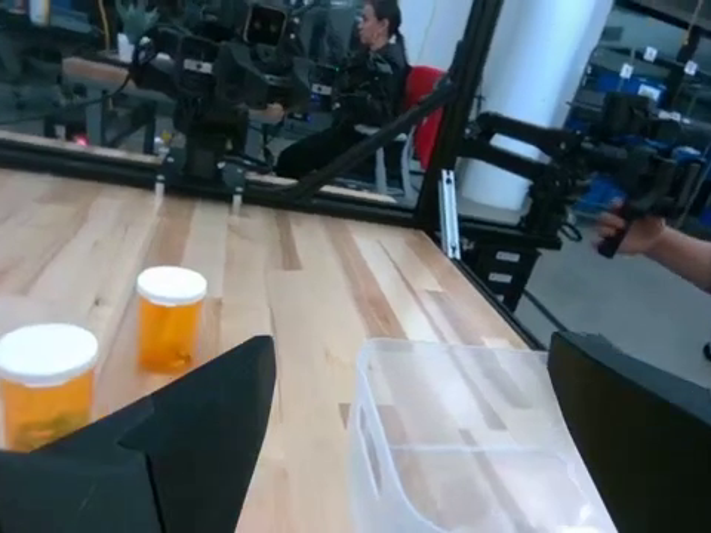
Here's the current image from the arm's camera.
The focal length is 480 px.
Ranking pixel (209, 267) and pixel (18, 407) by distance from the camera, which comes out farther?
pixel (209, 267)
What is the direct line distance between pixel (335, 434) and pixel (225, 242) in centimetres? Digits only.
33.3
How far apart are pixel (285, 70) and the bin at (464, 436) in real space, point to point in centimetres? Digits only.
42.1
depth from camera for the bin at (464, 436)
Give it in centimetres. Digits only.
35.3
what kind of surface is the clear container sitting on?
it's on a light wooden tabletop with some darker strips.
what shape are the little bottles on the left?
they're short cylinders with round, flat tops.
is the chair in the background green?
no, it's red
